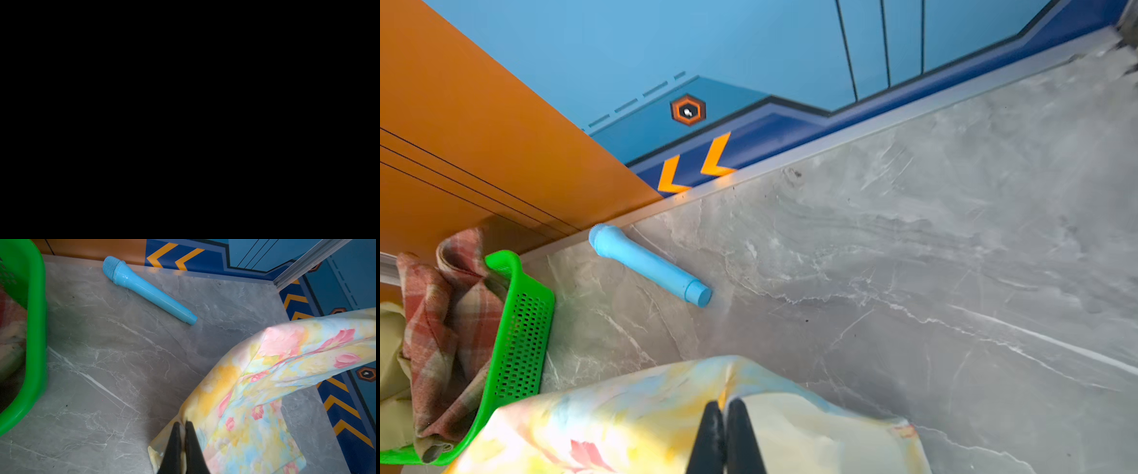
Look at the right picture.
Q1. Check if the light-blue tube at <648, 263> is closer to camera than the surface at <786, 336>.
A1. No

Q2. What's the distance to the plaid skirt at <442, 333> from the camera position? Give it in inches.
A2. 16.1in

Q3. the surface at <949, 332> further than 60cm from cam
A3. No

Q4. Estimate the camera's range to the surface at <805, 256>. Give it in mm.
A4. 385mm

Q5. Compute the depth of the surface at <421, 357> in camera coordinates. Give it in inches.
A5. 15.2in

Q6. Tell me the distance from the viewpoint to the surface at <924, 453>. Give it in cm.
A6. 28.0cm

